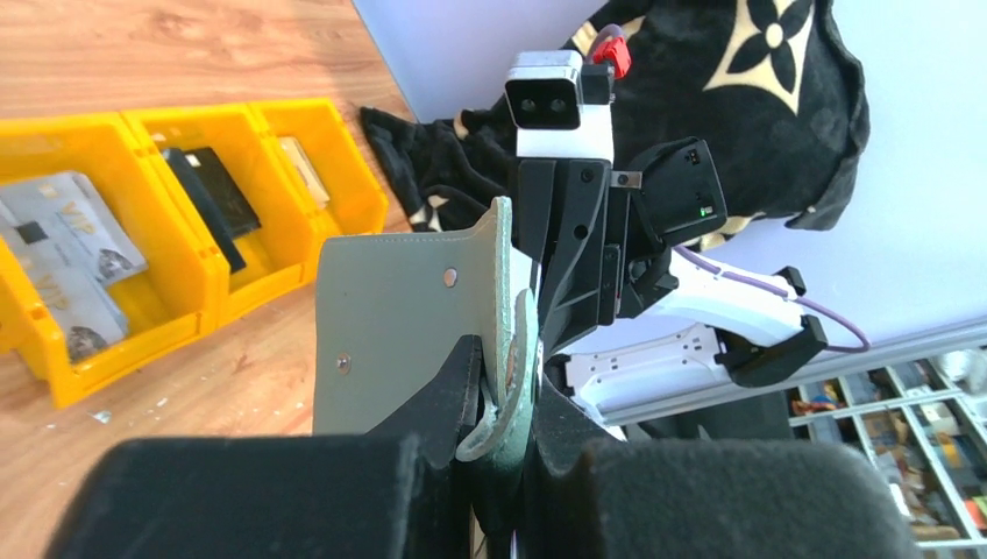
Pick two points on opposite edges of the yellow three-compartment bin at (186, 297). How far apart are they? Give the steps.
True span ~ 19.6 cm
Opposite edges: (180, 108), (198, 338)
Apparent span = sqrt((198 - 180)**2 + (338 - 108)**2) = 231 px
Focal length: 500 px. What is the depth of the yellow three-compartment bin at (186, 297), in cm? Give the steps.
Depth = focal length * true span / apparent span = 500 * 19.6 / 231 = 42.4 cm
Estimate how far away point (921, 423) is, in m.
4.21
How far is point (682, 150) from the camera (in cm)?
35.3
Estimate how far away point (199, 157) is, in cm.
48.0
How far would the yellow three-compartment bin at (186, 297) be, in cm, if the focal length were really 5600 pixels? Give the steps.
Depth = focal length * true span / apparent span = 5600 * 19.6 / 231 = 475.2 cm
